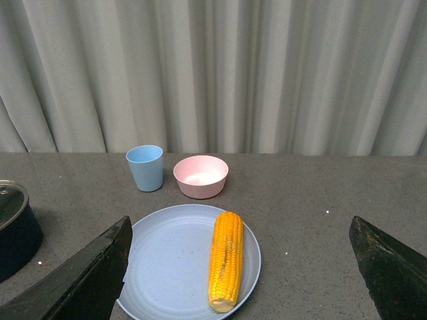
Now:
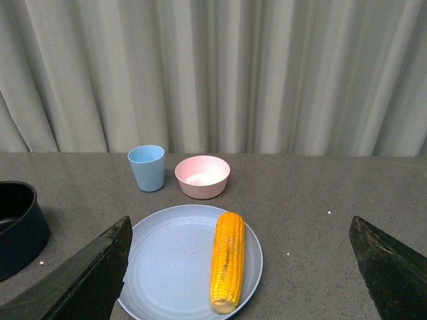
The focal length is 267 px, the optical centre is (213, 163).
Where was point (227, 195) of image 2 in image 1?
[225, 195]
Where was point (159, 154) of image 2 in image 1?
[157, 154]
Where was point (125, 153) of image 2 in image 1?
[124, 153]
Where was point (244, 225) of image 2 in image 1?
[242, 224]
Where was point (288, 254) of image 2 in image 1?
[286, 253]
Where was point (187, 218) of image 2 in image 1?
[186, 218]
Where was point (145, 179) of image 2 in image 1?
[143, 178]
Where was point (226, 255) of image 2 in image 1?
[224, 255]
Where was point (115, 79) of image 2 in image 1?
[113, 79]
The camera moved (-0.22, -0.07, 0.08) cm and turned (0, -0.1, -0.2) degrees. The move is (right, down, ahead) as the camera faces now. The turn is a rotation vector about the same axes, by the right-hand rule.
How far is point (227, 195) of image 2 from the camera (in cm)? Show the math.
Same point in image 1: (225, 195)
Lens distortion: small
Corrected for the turn = (225, 195) rotated by (0, 0.1, 0.2) degrees = (225, 195)
Shift in x = 225 - 227 = -2 px, too small to triangulate
Depth ≈ 58.2 cm
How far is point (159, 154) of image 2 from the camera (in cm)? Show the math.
Same point in image 1: (157, 154)
Lens distortion: small
Corrected for the turn = (157, 154) rotated by (0, 0.1, 0.2) degrees = (158, 154)
Shift in x = 158 - 159 = -1 px, too small to triangulate
Depth ≈ 60.3 cm
